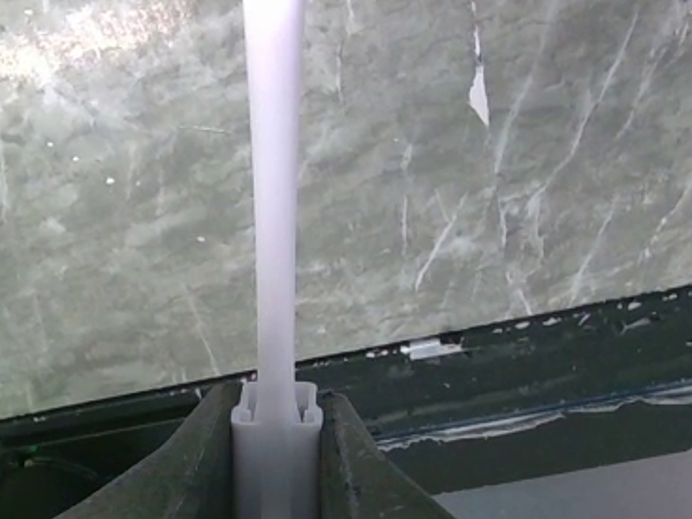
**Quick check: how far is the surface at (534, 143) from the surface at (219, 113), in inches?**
It comes to 4.9 in.

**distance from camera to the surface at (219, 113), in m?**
It's 0.282 m away.

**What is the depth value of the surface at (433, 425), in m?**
It's about 0.389 m away.

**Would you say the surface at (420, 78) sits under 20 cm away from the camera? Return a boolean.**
False

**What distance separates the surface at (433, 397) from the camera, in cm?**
The camera is 37.8 cm from the surface at (433, 397).

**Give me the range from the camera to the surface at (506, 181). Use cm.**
It's roughly 30.6 cm from the lens.

